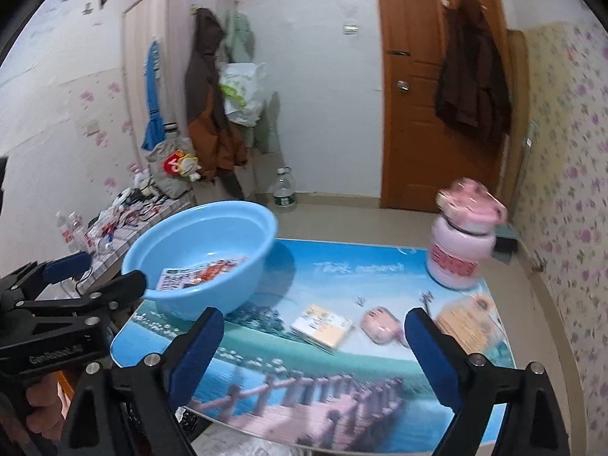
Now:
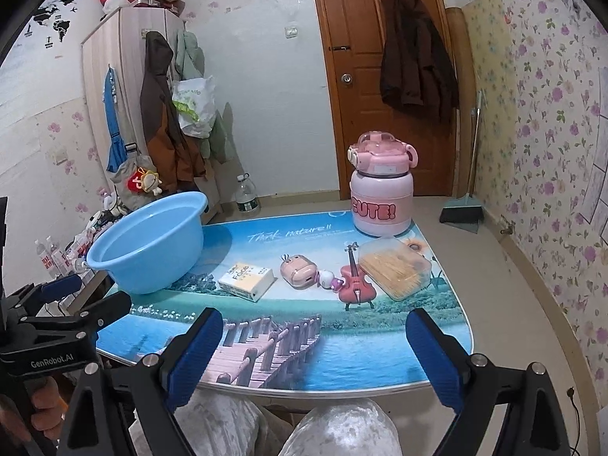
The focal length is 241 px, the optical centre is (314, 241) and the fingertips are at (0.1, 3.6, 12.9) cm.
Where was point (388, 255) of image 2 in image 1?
[462, 313]
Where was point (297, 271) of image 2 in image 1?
[384, 329]
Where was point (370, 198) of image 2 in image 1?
[455, 253]
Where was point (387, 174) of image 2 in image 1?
[476, 231]
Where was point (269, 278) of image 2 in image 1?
[349, 330]
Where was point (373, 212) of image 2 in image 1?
[454, 267]
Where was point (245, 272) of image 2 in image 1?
[325, 321]
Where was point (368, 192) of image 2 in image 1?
[454, 246]
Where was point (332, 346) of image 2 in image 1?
[413, 410]
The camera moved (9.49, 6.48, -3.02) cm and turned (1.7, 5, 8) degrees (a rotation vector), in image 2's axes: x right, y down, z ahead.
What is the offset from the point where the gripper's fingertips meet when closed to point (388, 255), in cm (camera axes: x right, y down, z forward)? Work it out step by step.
Same point in image 1: (462, 313)
Lens distortion: too large to triangulate
Depth: about 33.5 cm
Right of the camera: about 10.7 cm
Down from the camera: about 2.0 cm
Offset = (right, down, depth) - fingertips = (10.7, 2.0, 33.5) - (0.1, 3.6, 12.9) = (10.6, -1.6, 20.6) cm
Between the fingers? no
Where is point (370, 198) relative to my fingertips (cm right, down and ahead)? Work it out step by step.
Same point in image 1: (455, 253)
Lens distortion: too large to triangulate
Depth: about 35.4 cm
Right of the camera: about 8.5 cm
Down from the camera: about -6.5 cm
Offset = (right, down, depth) - fingertips = (8.5, -6.5, 35.4) - (0.1, 3.6, 12.9) = (8.4, -10.1, 22.5) cm
Between the fingers? no
